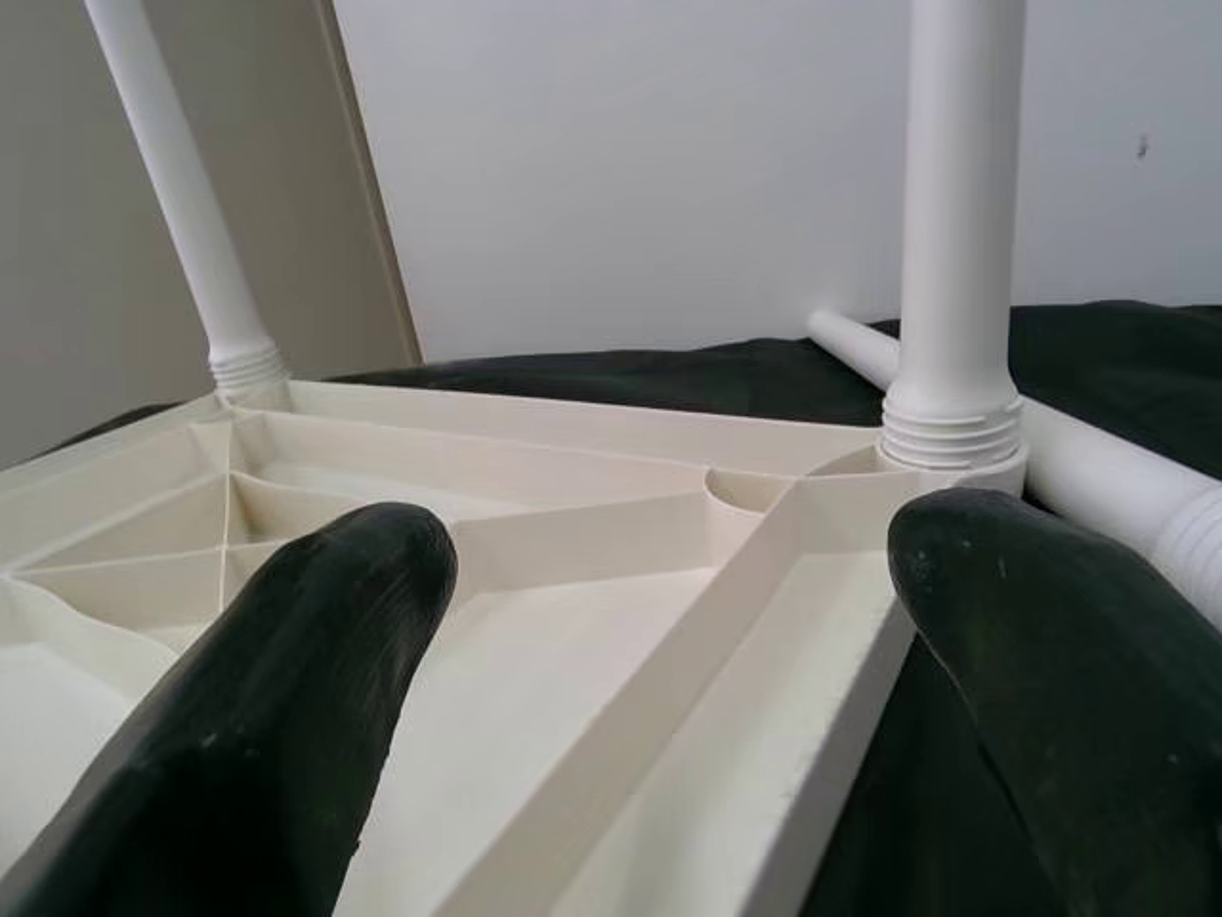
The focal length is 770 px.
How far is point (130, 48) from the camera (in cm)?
46.7
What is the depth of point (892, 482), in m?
0.25
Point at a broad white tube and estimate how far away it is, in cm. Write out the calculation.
Location: (243, 358)
Edges: (159, 199), (209, 179)
Span in pixels = sqrt((209 - 159)**2 + (199 - 179)**2) = 54 px
Physical span ~ 3.3 cm
Distance = focal length * physical span / span in pixels = 770 * 3.3 / 54 = 47.1 cm
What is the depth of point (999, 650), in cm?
8.1
